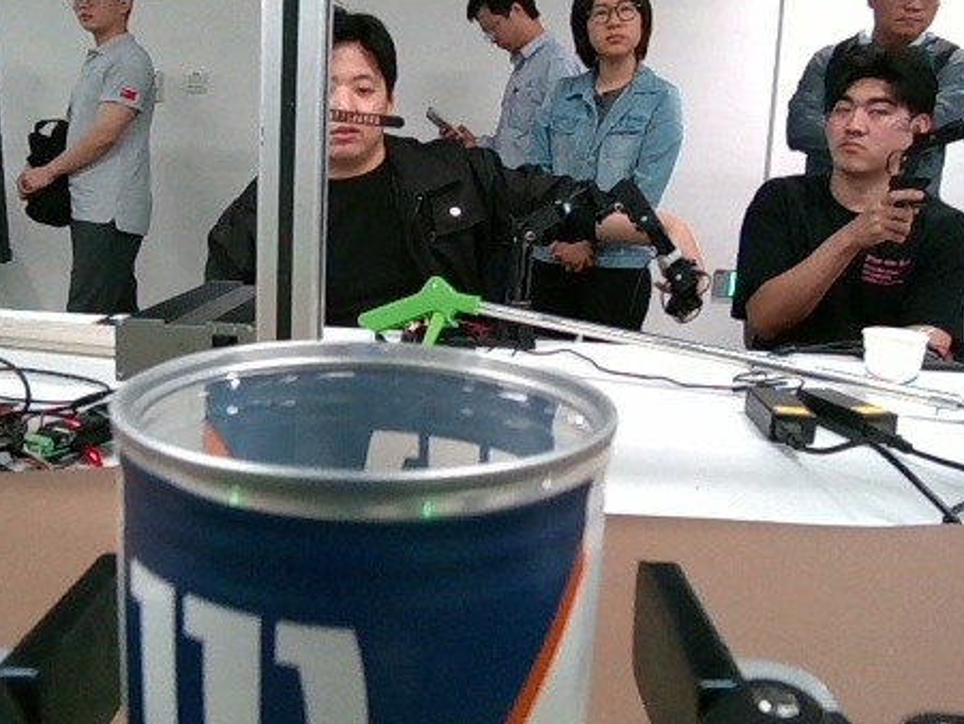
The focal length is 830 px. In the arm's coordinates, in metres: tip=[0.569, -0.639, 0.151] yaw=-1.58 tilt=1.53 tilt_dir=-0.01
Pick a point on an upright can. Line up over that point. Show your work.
Upright can: at (363, 585)
Spot straight below the gripper: (391, 607)
Error right in the picture ≈ 0.000 m
Error up in the picture ≈ -0.066 m (measured parallel to the ground, though from here the point appears above the landing spot)
Picture right, in the arm's axes = (cos(yaw), sin(yaw)) = (cos(-1.58), sin(-1.58)) = (-0.009, -1.000)
Picture up, in the arm's axes = (-sin(yaw), cos(yaw)) = (1.000, -0.009)
Move = error right × picture right + error up × picture up = 0.000 × (-0.009, -1.000) + (-0.066) × (1.000, -0.009) = (-0.066, 0.001) m
Target = tip + move = (0.569, -0.639) + (-0.066, 0.001) = (0.503, -0.638) m
Distance to move = √((-0.066)² + 0.001²) = 0.066 m
Already lined up (within 0.02 m)? 0.066 ≥ 0.02, so no
